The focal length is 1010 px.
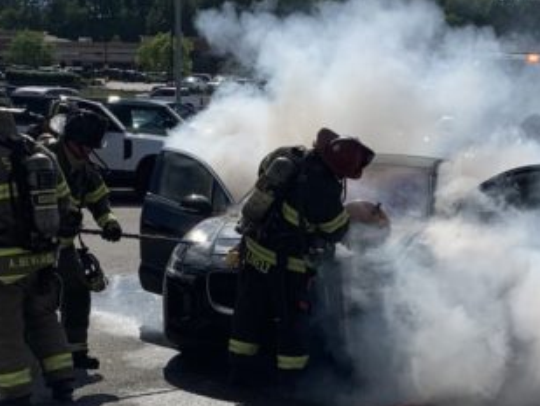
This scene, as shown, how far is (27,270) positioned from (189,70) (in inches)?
1686

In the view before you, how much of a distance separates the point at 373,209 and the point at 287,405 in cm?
140

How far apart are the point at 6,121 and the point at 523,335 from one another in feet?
11.0

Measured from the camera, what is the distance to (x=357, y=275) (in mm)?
6196

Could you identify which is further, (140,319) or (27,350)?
(140,319)

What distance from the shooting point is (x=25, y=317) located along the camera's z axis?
5995mm

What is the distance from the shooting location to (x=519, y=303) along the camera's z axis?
6.31m

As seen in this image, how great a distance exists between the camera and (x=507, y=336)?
6252 millimetres

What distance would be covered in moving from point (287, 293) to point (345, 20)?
608cm

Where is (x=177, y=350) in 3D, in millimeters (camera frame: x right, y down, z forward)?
(-664, 1059, 7218)

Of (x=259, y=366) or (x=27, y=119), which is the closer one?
(x=259, y=366)

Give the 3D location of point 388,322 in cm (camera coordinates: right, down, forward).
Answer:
(72, 73, 615)

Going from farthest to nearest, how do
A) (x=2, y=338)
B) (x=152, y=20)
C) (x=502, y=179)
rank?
1. (x=152, y=20)
2. (x=502, y=179)
3. (x=2, y=338)

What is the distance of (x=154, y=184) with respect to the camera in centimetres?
837

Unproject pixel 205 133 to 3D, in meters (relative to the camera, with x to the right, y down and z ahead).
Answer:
(-0.62, -0.67, 9.74)

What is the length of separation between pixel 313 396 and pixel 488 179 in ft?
7.05

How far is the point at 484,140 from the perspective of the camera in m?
8.41

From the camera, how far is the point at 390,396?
6116 mm

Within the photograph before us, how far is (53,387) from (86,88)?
56.4 m

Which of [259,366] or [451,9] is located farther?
[451,9]

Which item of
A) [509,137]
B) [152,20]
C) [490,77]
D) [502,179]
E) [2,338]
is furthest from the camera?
[152,20]

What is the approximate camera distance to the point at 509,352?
245 inches

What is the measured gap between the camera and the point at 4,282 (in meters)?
5.70
